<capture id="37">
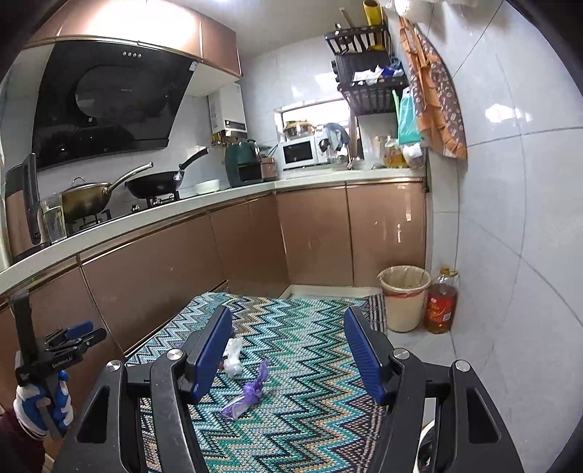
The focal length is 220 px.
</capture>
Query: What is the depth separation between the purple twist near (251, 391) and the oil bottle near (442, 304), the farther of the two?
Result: 56.3 cm
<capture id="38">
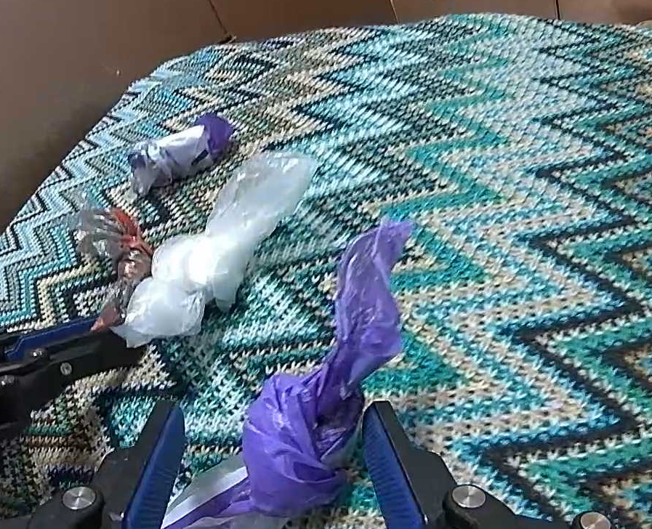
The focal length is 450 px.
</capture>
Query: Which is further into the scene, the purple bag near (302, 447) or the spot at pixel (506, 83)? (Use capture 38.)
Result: the spot at pixel (506, 83)
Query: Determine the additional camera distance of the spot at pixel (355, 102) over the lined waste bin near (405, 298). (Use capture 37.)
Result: 23.7 cm
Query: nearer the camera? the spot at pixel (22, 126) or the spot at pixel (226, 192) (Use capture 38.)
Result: the spot at pixel (226, 192)
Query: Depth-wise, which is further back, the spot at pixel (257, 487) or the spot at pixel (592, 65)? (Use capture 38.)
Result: the spot at pixel (592, 65)
